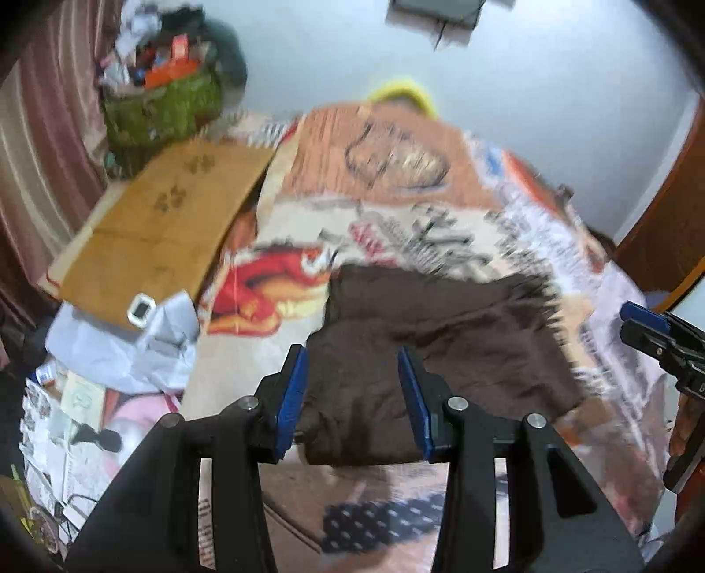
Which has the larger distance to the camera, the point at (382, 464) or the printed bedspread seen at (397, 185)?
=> printed bedspread seen at (397, 185)
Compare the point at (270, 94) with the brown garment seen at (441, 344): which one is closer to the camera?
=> brown garment seen at (441, 344)
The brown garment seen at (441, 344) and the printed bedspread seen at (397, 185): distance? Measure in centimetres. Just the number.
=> 38.2
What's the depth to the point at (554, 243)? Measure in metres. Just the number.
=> 0.386
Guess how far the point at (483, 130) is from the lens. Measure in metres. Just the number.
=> 1.228
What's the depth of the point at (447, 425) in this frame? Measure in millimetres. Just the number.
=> 70
